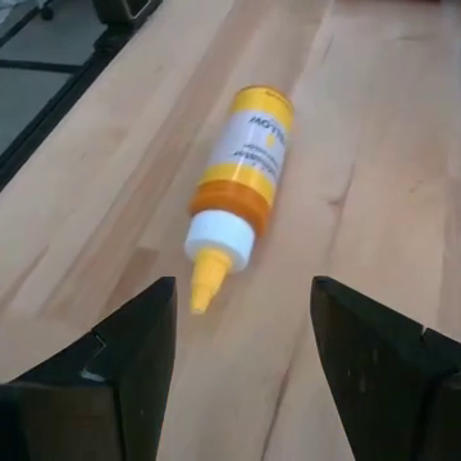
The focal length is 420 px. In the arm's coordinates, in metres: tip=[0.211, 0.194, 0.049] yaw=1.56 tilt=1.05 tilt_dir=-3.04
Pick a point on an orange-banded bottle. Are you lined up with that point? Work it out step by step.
Orange-banded bottle: at (231, 205)
Where the gripper would land if lowered straight down: (275, 380)
Offset right in the picture ≈ -0.010 m
Offset up in the picture ≈ 0.059 m
Picture right, in the arm's axes = (cos(yaw), sin(yaw)) = (cos(1.56), sin(1.56)) = (0.011, 1.000)
Picture up, in the arm's axes = (-sin(yaw), cos(yaw)) = (-1.000, 0.011)
Move = offset right * picture right + offset up * picture up = -0.010 * (0.011, 1.000) + 0.059 * (-1.000, 0.011) = (-0.059, -0.009) m
Goal = tip + move = (0.211, 0.194) + (-0.059, -0.009) = (0.152, 0.185) m
Length of the move = sqrt((-0.059)^2 + (-0.009)^2) = 0.060 m
Lined up (within 0.02 m)? 0.060 >= 0.02, so no
